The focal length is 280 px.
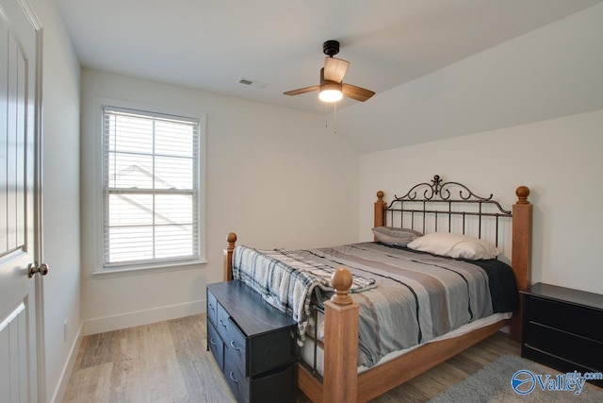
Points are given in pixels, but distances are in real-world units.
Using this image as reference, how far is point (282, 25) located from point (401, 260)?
2273 mm

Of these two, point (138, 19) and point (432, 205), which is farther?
point (432, 205)

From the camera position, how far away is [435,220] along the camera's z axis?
358 centimetres

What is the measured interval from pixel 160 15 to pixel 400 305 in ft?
8.33

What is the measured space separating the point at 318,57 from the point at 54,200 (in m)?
2.25

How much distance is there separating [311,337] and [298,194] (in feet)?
8.06

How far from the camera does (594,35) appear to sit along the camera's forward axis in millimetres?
1935

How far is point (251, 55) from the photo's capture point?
2.51 meters

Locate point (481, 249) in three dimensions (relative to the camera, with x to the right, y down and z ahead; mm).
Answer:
(1747, 465, 2758)

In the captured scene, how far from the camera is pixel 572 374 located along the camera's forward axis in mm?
2154

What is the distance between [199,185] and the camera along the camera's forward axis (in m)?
3.31

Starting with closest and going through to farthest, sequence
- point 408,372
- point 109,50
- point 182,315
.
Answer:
point 408,372, point 109,50, point 182,315

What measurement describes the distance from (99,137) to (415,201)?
370cm

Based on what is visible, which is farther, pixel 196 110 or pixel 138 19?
pixel 196 110

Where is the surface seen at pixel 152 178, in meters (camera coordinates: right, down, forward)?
(-1.62, -0.24, 3.08)

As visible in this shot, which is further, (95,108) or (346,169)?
(346,169)

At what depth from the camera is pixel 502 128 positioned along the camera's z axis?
2953mm

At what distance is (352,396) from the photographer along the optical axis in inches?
58.0

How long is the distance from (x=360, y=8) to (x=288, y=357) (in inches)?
89.0

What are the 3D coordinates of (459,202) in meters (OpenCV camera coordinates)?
(1.84, 0.01, 3.33)

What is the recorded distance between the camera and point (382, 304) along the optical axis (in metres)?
1.72

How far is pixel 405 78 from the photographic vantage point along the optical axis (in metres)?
2.94

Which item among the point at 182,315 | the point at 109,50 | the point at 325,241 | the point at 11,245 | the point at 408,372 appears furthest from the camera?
the point at 325,241
